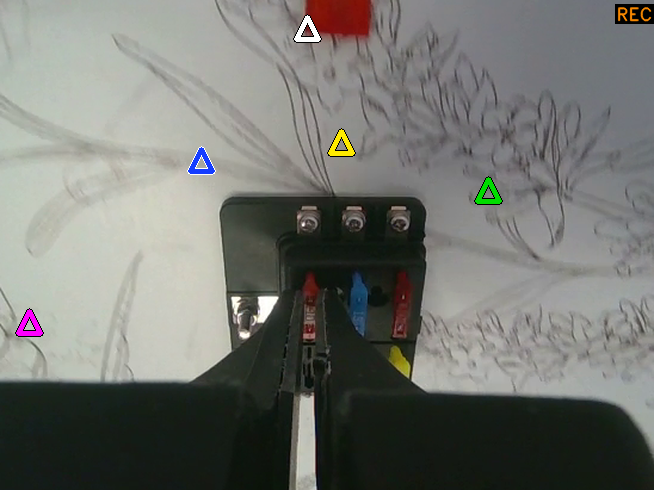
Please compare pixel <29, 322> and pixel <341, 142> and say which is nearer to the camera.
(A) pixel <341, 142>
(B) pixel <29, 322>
(A) pixel <341, 142>
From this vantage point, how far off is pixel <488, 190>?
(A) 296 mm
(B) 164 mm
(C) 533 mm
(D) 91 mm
(B) 164 mm
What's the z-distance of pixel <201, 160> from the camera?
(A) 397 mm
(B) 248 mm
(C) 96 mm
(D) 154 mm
(D) 154 mm
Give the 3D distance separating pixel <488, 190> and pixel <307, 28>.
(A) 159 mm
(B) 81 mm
(B) 81 mm
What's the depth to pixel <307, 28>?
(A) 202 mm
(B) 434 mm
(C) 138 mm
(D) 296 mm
(C) 138 mm
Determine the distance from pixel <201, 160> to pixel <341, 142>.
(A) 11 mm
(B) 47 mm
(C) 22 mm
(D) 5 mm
(B) 47 mm
